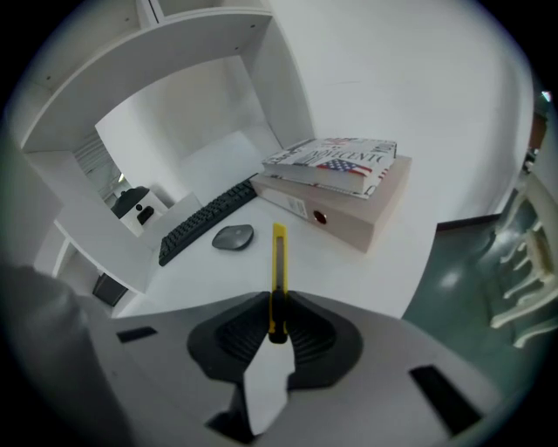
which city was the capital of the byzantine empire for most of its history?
constantinople was its capital for most of its history.
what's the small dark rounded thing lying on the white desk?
a computer mouse
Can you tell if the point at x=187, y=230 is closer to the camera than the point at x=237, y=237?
Nope.
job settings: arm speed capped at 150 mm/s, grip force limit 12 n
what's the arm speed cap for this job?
150 mm/s
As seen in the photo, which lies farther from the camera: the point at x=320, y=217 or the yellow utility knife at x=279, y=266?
The point at x=320, y=217.
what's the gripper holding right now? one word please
knife
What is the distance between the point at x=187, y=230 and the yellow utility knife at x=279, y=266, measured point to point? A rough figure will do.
14 in.
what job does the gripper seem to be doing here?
it seems to be picking up or placing a yellow cutter at a white desk.
